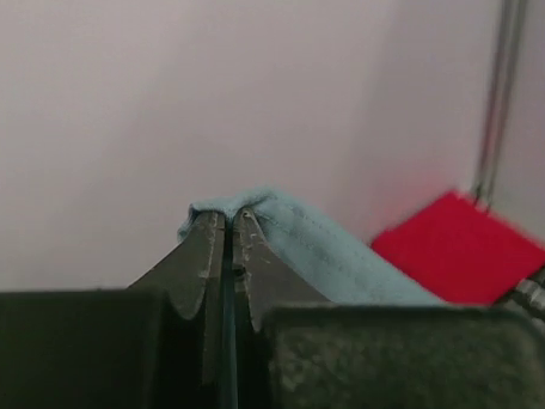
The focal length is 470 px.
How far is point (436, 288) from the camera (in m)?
0.76
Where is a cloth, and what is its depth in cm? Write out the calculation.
Position in the image: (454, 248)
Endpoints: (408, 219), (514, 286)
Size in the image = sqrt((514 - 408)^2 + (286 - 219)^2) = 125 px
True size ≈ 20.8 cm
Depth = focal length * true size / size in the image = 470 * 20.8 / 125 = 78.2 cm
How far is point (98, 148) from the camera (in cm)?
52.0
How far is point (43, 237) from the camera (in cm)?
54.1
